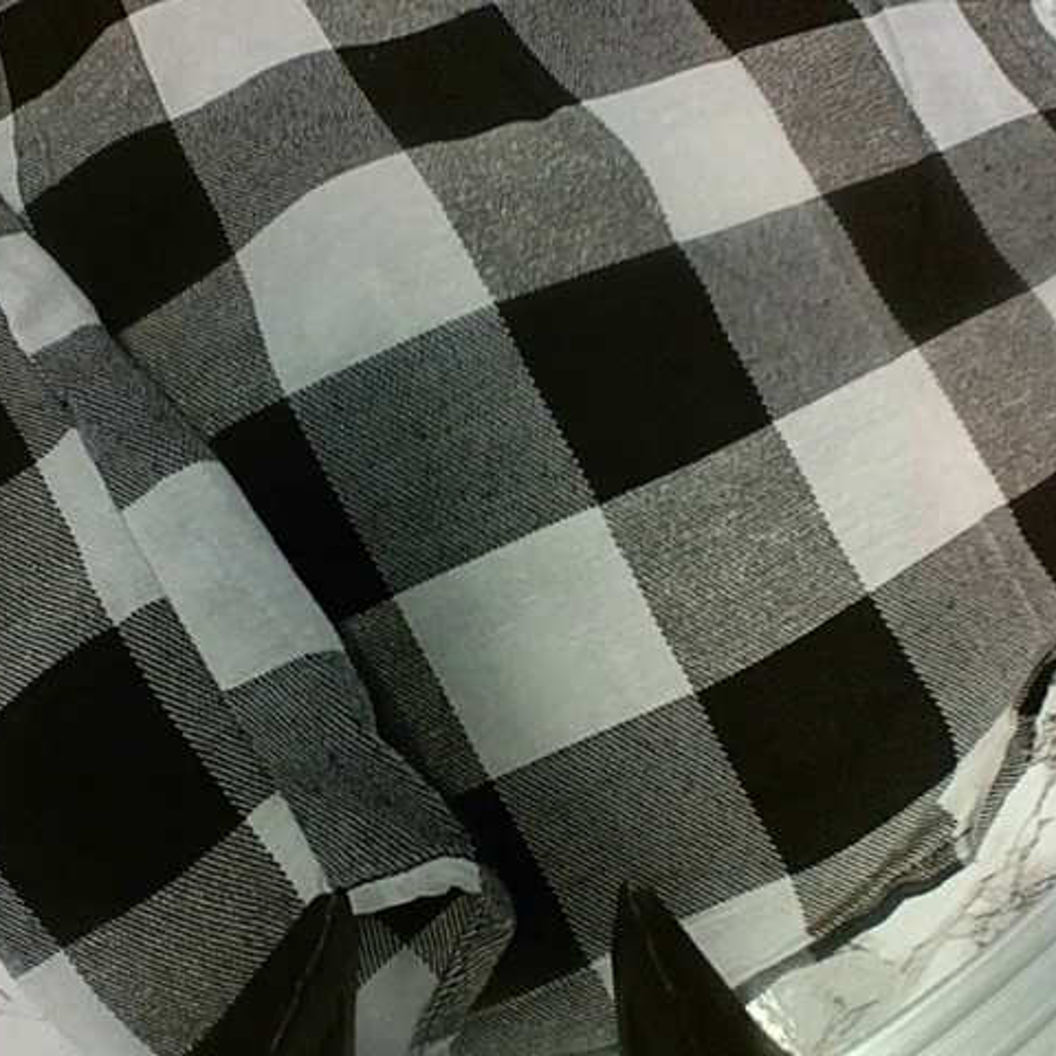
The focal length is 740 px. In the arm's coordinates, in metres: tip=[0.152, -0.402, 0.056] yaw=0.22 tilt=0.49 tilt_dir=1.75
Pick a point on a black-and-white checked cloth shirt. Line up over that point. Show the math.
Black-and-white checked cloth shirt: at (471, 463)
Spot straight below the gripper: (482, 868)
Error right in the image ≈ -0.001 m
Error up in the image ≈ 0.070 m
Image right, in the arm's axes = (cos(yaw), sin(yaw)) = (cos(0.22), sin(0.22)) = (0.976, 0.218)
Image up, in the arm's axes = (-sin(yaw), cos(yaw)) = (-0.218, 0.976)
Move = error right × image right + error up × image up = -0.001 × (0.976, 0.218) + 0.070 × (-0.218, 0.976) = (-0.016, 0.068) m
New position = tip + move = (0.152, -0.402) + (-0.016, 0.068) = (0.136, -0.334) m
Length of the move = √((-0.016)² + 0.068²) = 0.070 m
Lined up to begin with (within 0.02 m)? 0.070 ≥ 0.02, so no
